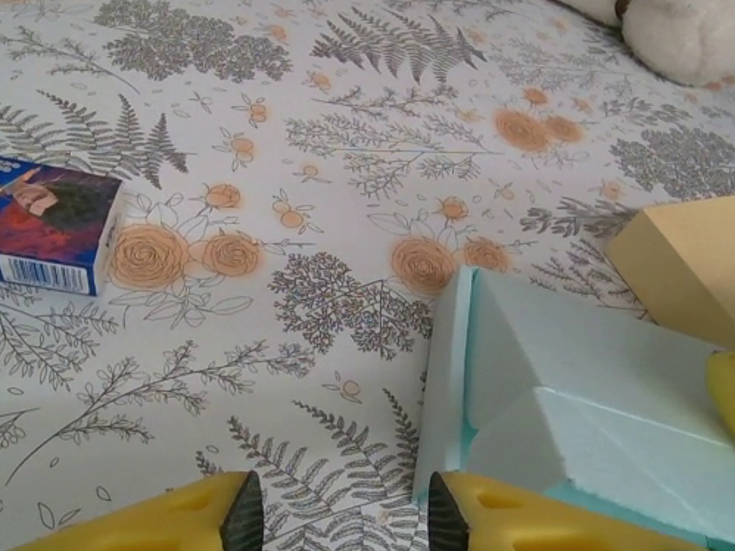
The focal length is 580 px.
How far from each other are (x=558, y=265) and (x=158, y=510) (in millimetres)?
318

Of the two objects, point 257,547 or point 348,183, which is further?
point 348,183

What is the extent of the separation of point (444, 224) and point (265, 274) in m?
0.118

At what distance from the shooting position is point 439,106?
0.422m

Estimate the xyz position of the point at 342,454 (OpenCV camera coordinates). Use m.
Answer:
(-0.011, 0.076, 0.242)

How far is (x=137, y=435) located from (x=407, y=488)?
0.113 meters

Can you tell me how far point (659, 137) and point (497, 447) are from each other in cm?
40.9

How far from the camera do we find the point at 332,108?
38.3 cm

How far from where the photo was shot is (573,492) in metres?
0.143

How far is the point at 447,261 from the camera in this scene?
1.081 ft

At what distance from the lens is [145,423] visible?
0.734 feet

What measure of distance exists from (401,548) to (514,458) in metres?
0.085

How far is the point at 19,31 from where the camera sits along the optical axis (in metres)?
0.338

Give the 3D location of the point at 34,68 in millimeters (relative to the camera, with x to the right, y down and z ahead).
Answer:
(-193, -120, 323)

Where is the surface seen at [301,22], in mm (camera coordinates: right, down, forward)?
(-51, -192, 437)

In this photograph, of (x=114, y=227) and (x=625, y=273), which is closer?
(x=114, y=227)

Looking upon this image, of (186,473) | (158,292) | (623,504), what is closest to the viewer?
(623,504)

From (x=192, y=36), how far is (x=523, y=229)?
0.256 meters

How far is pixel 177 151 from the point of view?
0.318 metres

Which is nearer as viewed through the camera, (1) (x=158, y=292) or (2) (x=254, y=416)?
(2) (x=254, y=416)

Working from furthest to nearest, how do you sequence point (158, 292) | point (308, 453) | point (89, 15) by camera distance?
point (89, 15) > point (158, 292) > point (308, 453)

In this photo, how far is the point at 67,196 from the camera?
24.2 centimetres

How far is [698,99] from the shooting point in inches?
22.03
